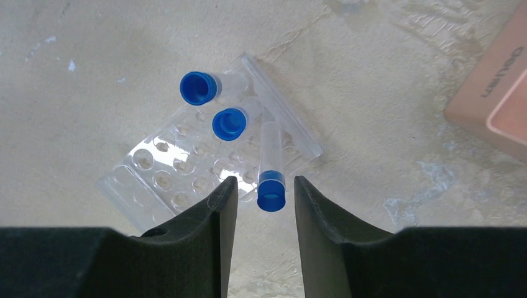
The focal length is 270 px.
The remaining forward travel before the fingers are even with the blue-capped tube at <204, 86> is 11 millimetres.
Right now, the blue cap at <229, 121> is 42 millimetres from the gripper tips.
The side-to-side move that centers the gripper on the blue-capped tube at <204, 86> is 25 millimetres to the left.
